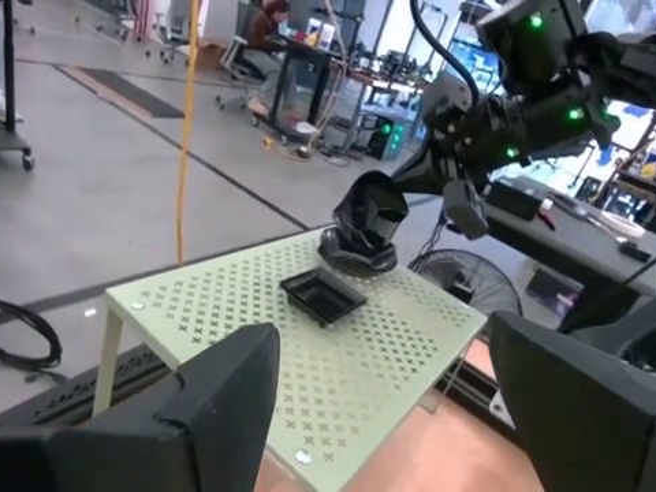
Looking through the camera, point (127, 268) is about 201.5 cm away.
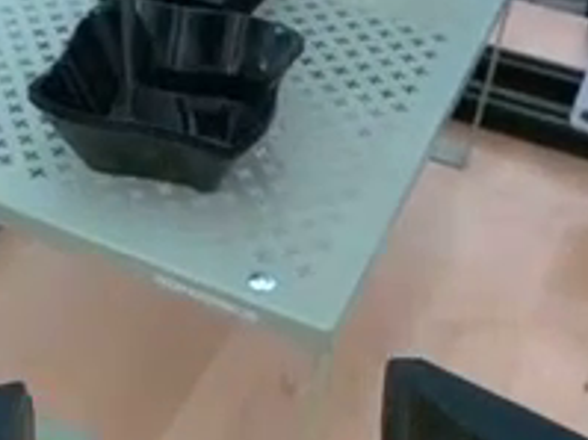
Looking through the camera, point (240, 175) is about 38.1 cm away.
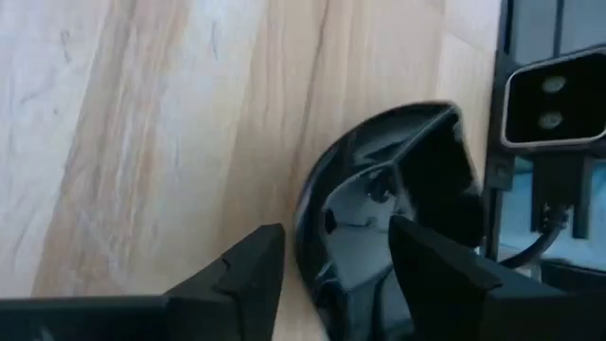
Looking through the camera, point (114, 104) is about 9.4 cm away.
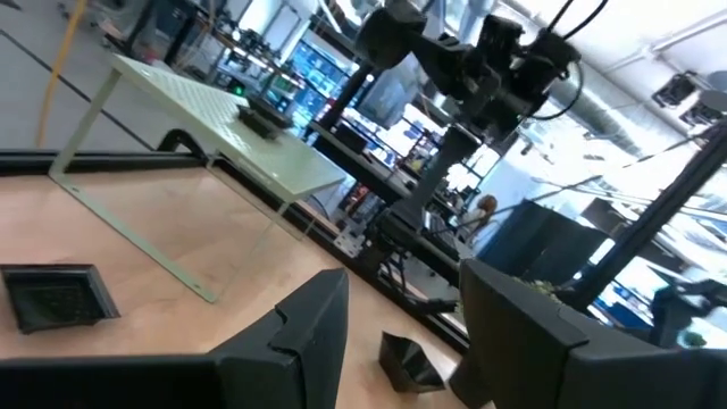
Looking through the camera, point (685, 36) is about 289.9 cm away.
